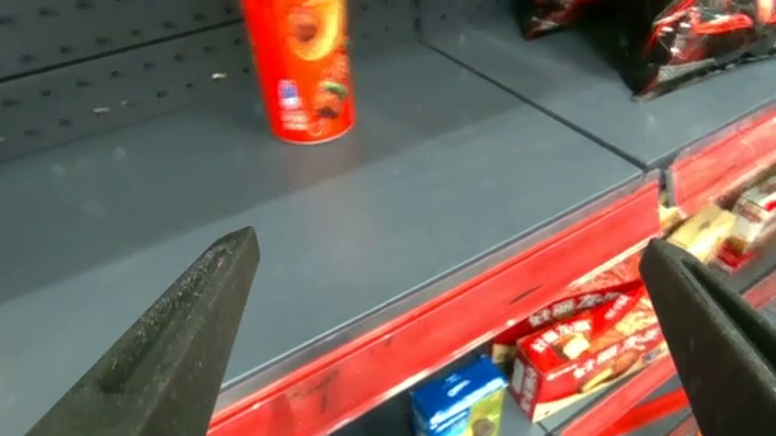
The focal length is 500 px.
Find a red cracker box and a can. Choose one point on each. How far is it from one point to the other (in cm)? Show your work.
Red cracker box: pixel (572, 361), depth ≈ 60.4 cm
Can: pixel (295, 27), depth ≈ 30.2 cm
Offset across the image ≈ 36.7 cm
Depth offset = 60.4 - 30.2 = 30.2 cm
Straight-line distance = sqrt(offset across the image^2 + depth offset^2) = sqrt(36.7^2 + 30.2^2) = 47.5 cm
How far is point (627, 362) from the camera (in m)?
0.679
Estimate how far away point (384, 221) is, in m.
0.308
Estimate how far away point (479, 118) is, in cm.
39.1
